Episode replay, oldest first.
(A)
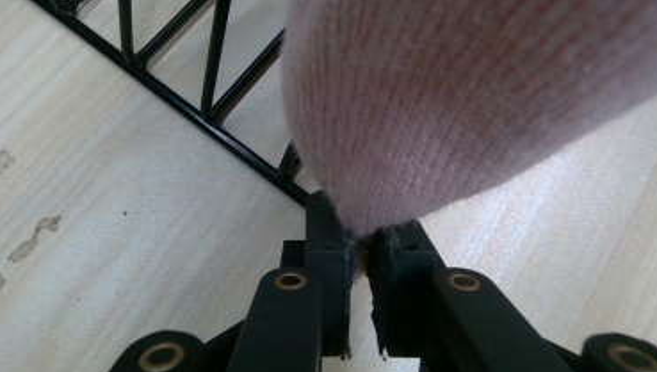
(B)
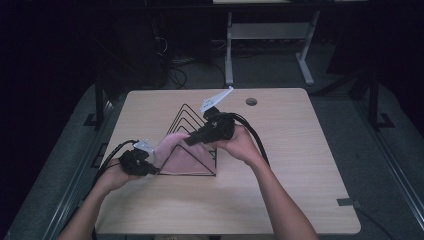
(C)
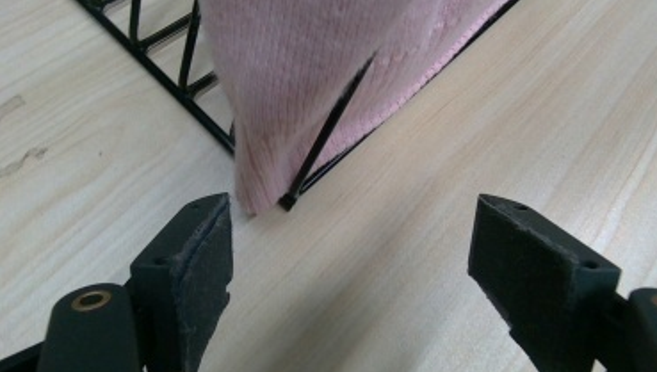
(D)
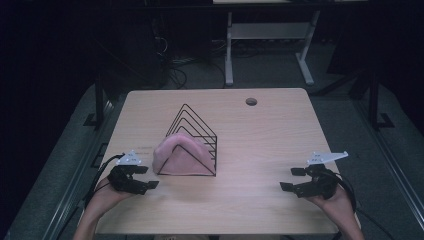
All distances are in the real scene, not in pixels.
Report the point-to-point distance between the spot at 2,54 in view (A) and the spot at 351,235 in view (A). Around 0.137 meters
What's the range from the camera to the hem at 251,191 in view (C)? Around 0.126 meters
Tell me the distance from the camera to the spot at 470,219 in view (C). Around 0.154 meters
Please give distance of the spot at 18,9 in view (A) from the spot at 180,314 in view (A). Around 0.121 meters
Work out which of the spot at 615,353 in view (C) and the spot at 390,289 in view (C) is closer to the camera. The spot at 615,353 in view (C)
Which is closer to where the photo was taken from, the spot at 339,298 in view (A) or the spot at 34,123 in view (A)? The spot at 339,298 in view (A)
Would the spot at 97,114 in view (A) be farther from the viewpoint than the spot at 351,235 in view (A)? Yes
